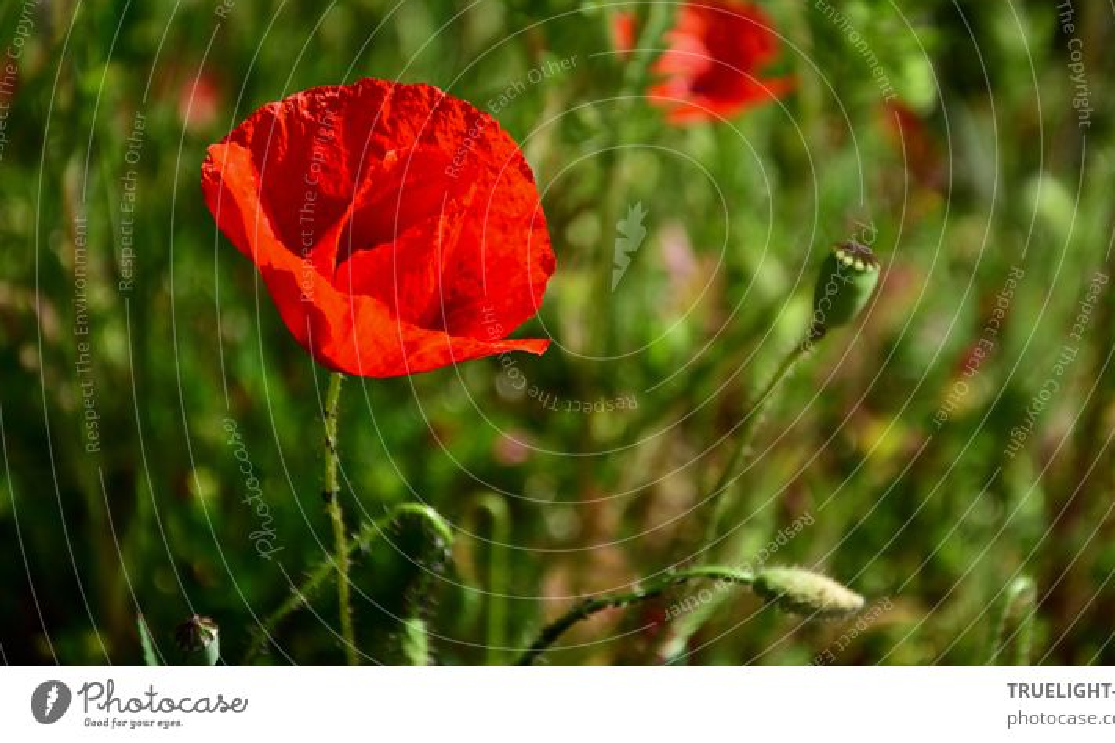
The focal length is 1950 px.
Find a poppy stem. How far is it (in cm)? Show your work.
Pixel: (336, 510)
Edges: (333, 375), (348, 663)
Span in the image = √((348 − 333)² + (663 − 375)²) = 288 px
Actual span ≈ 5.6 cm
Depth = focal length × actual span / span in the image = 1950 × 5.6 / 288 = 37.9 cm
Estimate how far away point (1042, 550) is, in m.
0.570
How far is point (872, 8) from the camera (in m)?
0.508
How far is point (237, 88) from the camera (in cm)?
55.2
